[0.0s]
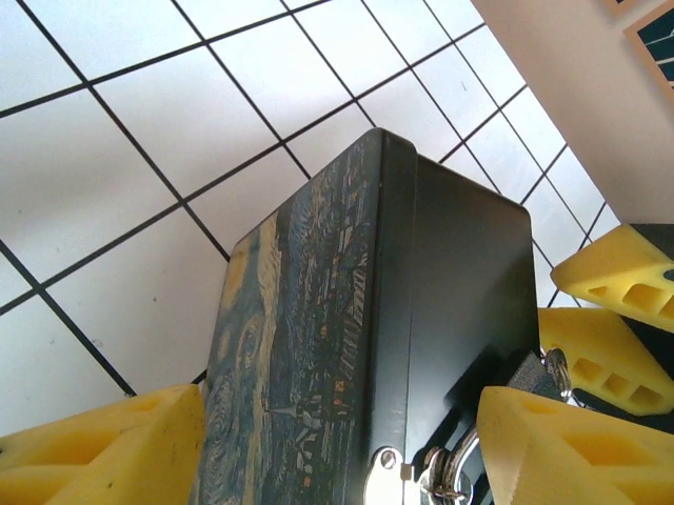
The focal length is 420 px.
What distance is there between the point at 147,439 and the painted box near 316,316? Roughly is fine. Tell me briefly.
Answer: About 4 inches.
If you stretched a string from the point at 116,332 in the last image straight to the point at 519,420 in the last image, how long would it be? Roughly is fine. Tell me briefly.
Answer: Roughly 9 inches in a straight line.
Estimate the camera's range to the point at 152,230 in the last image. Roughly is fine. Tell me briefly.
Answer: Maybe 11 inches.
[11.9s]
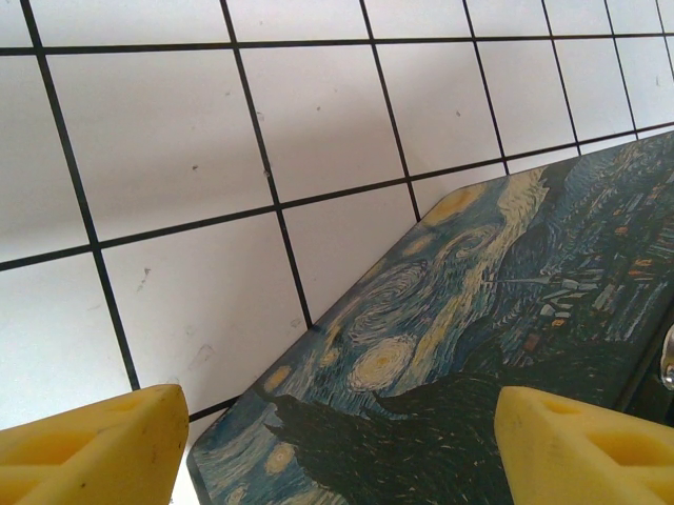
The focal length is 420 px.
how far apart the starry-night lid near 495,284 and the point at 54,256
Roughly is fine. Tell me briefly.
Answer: Around 8 inches.
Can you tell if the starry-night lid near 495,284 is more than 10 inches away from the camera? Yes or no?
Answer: No.
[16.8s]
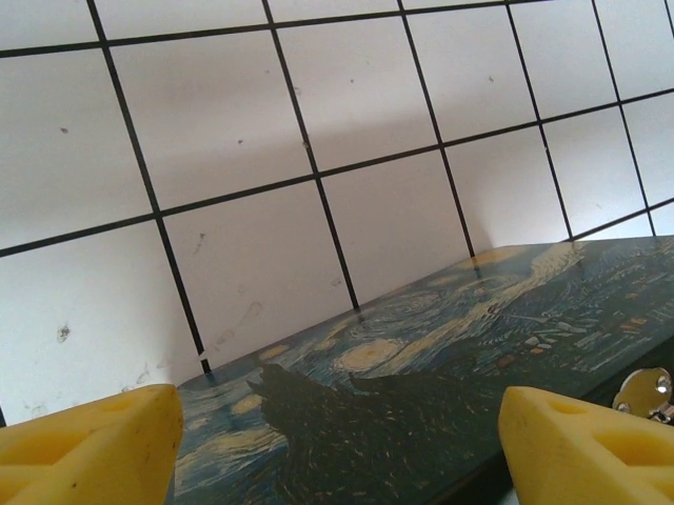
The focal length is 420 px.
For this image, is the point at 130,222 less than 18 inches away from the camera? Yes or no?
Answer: Yes.
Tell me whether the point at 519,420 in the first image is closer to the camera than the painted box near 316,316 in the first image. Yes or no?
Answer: Yes.
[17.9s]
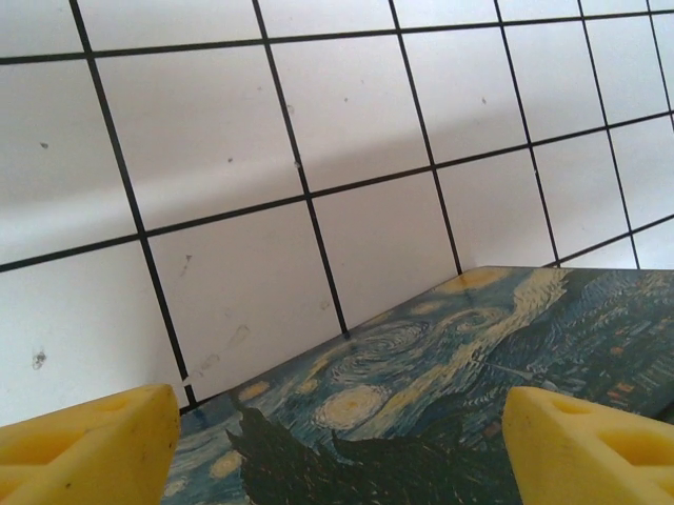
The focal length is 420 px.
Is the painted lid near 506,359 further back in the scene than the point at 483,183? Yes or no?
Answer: No.
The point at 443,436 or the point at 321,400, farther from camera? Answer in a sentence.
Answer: It would be the point at 321,400.
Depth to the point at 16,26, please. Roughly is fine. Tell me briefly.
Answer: 8 inches or so.
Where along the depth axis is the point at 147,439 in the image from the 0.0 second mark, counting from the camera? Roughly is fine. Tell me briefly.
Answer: Approximately 3 inches.
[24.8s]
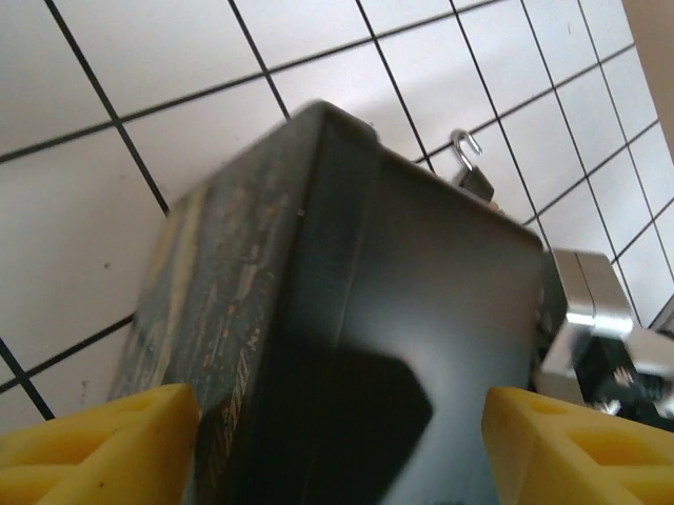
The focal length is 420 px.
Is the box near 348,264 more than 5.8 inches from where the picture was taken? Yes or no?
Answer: No.
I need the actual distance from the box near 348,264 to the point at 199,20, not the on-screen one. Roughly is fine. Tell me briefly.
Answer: Around 9 inches.
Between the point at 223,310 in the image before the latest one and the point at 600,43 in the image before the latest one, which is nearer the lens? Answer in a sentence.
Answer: It looks like the point at 223,310 in the image before the latest one is nearer.
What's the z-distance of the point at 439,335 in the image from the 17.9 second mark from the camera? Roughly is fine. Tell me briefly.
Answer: Roughly 8 inches from the viewpoint.
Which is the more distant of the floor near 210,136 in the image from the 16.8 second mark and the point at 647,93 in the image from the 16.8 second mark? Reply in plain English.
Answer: The point at 647,93 in the image from the 16.8 second mark.
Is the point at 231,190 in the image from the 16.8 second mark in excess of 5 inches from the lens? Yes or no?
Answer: Yes.
